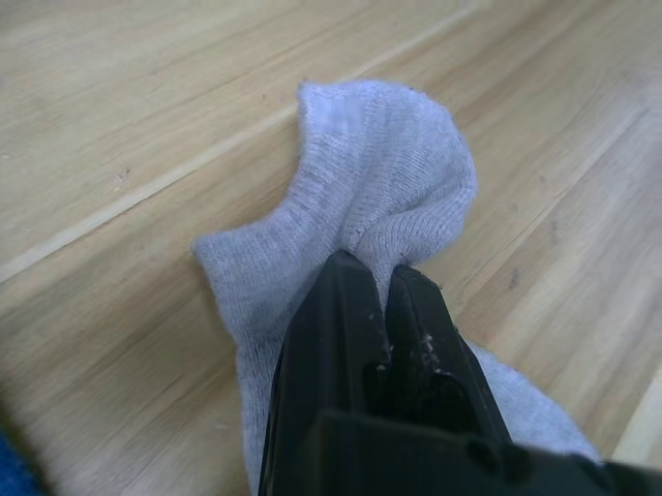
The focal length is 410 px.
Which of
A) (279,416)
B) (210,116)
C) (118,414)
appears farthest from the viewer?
(210,116)

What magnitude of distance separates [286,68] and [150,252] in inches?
3.26

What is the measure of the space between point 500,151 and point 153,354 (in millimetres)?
129

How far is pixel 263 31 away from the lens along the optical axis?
0.501 ft

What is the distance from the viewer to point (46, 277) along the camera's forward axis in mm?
103

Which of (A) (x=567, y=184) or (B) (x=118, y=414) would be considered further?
(A) (x=567, y=184)

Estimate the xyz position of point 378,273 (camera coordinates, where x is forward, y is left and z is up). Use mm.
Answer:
(85, -10, -5)

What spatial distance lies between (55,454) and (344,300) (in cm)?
7.6

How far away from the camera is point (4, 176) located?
0.113m

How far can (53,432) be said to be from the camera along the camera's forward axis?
9.1 centimetres

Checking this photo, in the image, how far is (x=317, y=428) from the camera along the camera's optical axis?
5.2 cm

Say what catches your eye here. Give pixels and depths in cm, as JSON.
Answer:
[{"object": "light grey sock", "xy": [383, 175], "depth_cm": 10.1}]

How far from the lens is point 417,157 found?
10.5cm

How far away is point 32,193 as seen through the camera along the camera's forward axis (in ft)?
0.368

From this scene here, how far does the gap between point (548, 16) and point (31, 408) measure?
0.765ft

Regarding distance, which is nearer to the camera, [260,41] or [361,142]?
[361,142]

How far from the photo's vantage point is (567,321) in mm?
120

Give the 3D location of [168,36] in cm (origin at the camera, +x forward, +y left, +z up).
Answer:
(14.3, 5.8, 7.6)
